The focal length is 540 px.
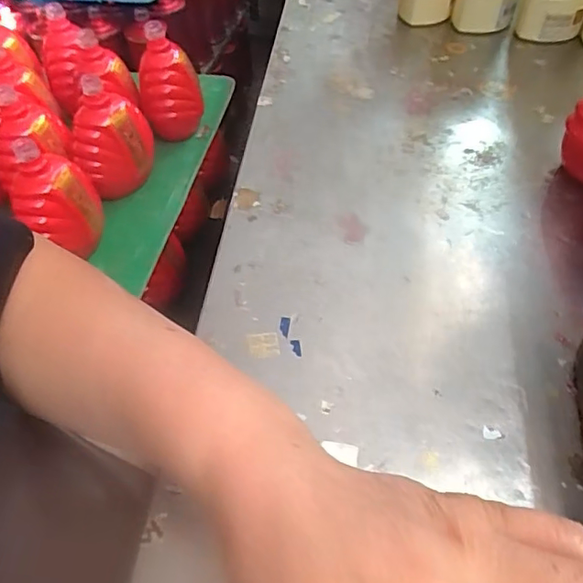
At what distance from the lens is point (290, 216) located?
53.1 centimetres

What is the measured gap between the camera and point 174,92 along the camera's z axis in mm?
817

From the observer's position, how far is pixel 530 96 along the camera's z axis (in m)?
0.657

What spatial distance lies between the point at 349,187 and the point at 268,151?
10.3 centimetres

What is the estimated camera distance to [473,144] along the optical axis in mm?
598

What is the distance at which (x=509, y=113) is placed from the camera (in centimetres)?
64.1

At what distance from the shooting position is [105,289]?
30.4 centimetres

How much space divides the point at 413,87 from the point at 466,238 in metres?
0.270

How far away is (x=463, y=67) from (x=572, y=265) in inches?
14.08

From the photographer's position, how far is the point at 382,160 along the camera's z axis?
58.6 centimetres

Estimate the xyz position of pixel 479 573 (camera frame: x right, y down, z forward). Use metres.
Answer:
(0.060, 0.090, 0.172)

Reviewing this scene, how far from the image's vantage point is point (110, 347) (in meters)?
0.266

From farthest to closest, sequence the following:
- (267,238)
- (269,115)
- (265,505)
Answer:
(269,115) → (267,238) → (265,505)

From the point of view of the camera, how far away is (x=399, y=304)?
0.458 m

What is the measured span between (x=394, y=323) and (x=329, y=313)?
0.054 m

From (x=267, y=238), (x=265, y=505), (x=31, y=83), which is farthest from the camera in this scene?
(x=31, y=83)

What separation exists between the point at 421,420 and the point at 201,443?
8.50 inches

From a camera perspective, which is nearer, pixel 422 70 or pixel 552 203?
pixel 552 203

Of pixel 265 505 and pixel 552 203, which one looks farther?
pixel 552 203

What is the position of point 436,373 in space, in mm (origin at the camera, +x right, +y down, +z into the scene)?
(111, 63, 411)

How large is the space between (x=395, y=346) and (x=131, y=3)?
939 millimetres

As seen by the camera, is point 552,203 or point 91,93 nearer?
point 552,203

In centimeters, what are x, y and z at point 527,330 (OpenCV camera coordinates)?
(19.3, 3.2, 44.1)
